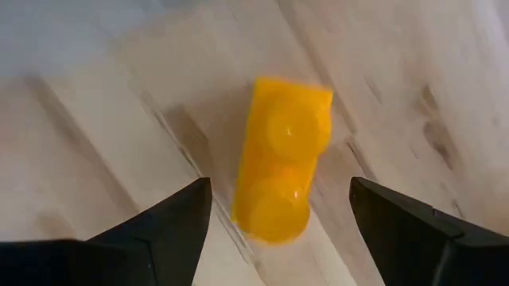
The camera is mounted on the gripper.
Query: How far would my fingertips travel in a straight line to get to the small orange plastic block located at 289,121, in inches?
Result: 1.3 inches
